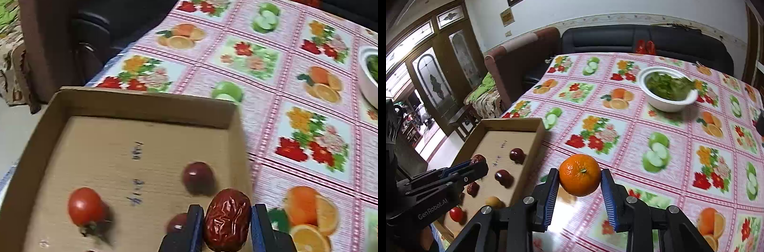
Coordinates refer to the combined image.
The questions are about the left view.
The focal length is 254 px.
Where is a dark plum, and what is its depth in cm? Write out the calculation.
Position in the image: (198, 176)
Opposite edges: (181, 178), (216, 178)
Size in the image = 216 − 181 = 35 px
True size ≈ 3.1 cm
Depth = focal length × true size / size in the image = 254 × 3.1 / 35 = 22.5 cm
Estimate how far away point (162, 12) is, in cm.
123.6
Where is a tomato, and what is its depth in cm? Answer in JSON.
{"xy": [86, 206], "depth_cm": 16.9}
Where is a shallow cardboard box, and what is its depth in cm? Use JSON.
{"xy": [141, 107], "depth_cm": 25.8}
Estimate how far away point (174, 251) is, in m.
0.084
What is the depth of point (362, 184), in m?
0.267
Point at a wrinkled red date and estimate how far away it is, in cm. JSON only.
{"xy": [227, 225], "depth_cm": 10.9}
